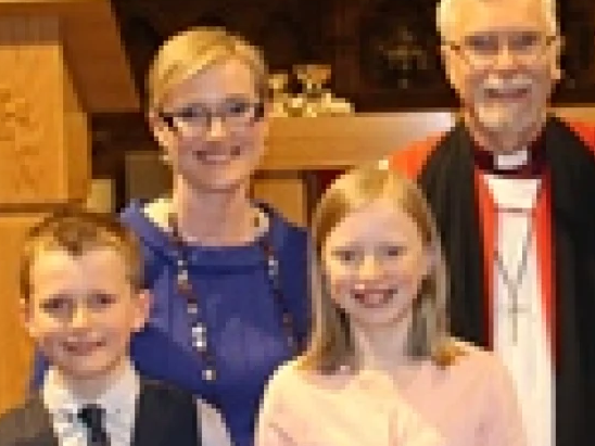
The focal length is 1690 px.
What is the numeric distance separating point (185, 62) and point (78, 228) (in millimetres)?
293

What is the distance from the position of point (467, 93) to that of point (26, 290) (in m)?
0.70

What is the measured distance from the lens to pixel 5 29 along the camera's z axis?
4.79 m

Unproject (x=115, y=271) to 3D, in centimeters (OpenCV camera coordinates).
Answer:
(-25, 7, 237)

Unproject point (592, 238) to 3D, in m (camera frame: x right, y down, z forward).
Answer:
(0.46, 0.02, 2.61)

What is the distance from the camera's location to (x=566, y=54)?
1650cm

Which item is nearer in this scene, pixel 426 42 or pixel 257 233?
pixel 257 233

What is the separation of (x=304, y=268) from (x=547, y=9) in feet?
1.77

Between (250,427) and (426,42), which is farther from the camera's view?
(426,42)

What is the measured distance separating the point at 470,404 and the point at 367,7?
14617 millimetres

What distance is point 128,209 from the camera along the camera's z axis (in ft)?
8.87

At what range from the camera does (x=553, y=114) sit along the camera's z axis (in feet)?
9.43

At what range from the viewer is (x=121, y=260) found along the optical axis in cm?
238

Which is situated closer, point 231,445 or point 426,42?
point 231,445

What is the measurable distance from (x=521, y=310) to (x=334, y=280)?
1.42 feet

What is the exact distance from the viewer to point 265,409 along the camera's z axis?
2397mm

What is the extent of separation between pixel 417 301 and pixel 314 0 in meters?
15.4

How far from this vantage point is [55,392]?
8.12 ft

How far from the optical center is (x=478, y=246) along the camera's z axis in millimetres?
2624

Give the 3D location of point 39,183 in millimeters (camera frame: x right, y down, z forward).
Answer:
(-723, -112, 4864)

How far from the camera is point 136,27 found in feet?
59.4
